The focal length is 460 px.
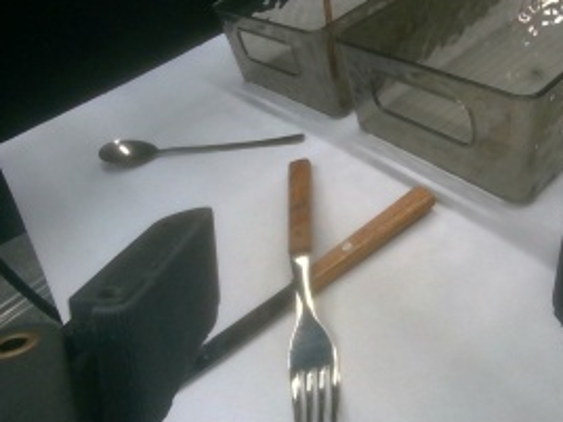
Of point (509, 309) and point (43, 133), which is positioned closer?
point (509, 309)

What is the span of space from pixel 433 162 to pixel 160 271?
0.838 feet

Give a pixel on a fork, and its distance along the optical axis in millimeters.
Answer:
[309,305], 251 millimeters

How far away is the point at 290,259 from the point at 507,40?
290mm

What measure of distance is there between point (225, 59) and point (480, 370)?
0.43m

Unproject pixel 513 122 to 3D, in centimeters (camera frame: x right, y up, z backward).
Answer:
(11.8, 4.5, -21.7)

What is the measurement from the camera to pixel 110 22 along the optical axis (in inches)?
42.36

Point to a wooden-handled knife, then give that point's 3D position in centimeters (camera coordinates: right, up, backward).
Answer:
(351, 250), at (4.0, -2.3, -25.7)

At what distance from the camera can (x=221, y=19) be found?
16.81 inches

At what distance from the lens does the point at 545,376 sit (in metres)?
0.19

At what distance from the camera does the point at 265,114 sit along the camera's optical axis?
1.351 feet

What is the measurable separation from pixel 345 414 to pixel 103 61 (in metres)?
1.11

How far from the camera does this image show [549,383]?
185 millimetres

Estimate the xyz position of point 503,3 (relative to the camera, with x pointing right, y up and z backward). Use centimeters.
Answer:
(21.2, 20.0, -40.8)

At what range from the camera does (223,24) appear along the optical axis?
43.0 centimetres

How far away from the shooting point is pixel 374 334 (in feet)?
0.75

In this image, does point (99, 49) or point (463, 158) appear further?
point (99, 49)

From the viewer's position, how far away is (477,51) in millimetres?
382

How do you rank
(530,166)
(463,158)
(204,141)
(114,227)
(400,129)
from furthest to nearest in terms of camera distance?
(204,141), (114,227), (400,129), (463,158), (530,166)
